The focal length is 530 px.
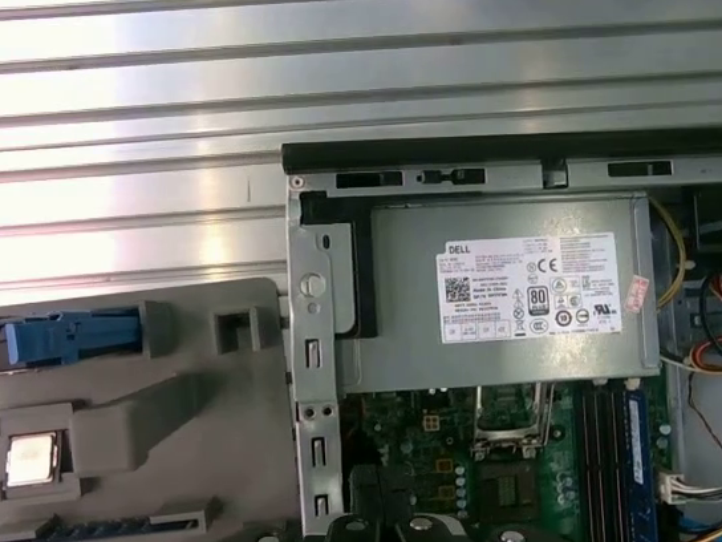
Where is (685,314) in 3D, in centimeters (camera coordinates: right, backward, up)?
(21.6, -35.4, -2.9)

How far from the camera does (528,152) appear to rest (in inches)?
8.50

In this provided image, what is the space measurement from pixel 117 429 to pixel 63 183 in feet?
0.755

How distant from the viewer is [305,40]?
1.287ft

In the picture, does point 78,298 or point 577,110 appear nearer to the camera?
point 78,298

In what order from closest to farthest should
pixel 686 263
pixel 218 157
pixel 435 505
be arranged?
pixel 686 263 < pixel 435 505 < pixel 218 157

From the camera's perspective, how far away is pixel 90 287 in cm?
37.1

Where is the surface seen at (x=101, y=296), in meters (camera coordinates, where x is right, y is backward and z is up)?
(-0.184, -0.367, -0.018)

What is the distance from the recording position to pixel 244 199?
381 mm

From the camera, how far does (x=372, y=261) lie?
0.692 ft

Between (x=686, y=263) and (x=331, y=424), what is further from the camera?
(x=686, y=263)

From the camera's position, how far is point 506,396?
0.361 m

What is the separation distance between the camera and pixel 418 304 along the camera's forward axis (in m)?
0.221

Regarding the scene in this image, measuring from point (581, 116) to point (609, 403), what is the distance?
209 mm

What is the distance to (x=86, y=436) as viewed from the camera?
22.2 cm

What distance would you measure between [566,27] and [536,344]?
291mm

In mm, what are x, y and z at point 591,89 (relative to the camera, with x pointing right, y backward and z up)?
(172, -401, 135)

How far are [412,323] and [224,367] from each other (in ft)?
0.626

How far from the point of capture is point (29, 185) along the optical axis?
0.374 metres

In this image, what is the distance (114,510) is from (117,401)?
0.540ft

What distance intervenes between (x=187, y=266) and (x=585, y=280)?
0.266 meters

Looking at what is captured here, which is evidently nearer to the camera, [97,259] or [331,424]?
[331,424]

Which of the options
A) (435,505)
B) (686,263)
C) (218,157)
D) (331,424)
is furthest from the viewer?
(218,157)
